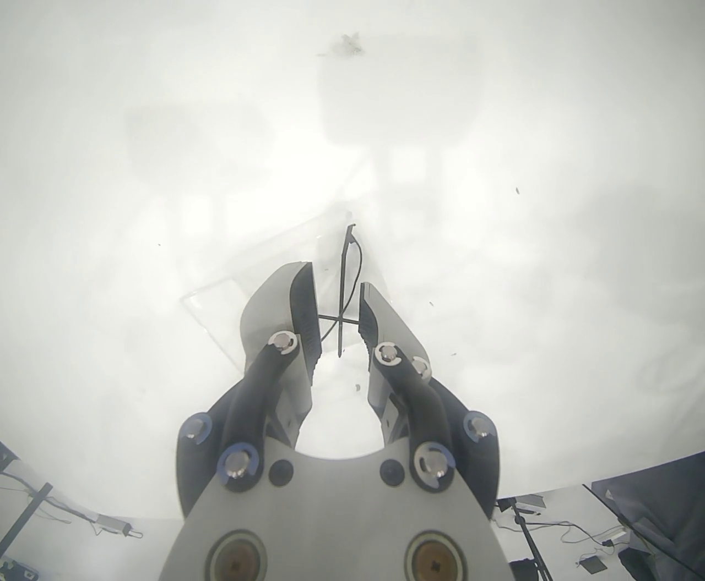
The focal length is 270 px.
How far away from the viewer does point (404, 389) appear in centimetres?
7.8

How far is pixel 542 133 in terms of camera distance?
4.88 inches

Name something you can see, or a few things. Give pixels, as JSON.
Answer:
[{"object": "zip tie", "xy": [341, 274]}, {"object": "clear sheet", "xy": [219, 307]}]

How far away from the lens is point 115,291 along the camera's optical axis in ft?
0.581

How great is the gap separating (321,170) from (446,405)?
4.78 inches

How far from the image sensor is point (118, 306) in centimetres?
18.2

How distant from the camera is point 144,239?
0.158m

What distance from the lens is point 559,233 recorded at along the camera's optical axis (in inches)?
5.72

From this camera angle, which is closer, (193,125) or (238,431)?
(238,431)

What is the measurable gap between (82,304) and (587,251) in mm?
341

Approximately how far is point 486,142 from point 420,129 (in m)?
0.034

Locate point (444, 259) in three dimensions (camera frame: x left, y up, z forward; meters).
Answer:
(-0.060, 0.018, 0.156)

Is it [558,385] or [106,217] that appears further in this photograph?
[558,385]

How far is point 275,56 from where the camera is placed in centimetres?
11.5

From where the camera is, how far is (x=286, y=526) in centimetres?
4.7

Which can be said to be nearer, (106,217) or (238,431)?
(238,431)

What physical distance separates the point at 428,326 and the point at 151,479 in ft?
1.180

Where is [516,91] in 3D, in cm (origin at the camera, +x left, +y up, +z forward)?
(-8.2, 9.4, 11.7)
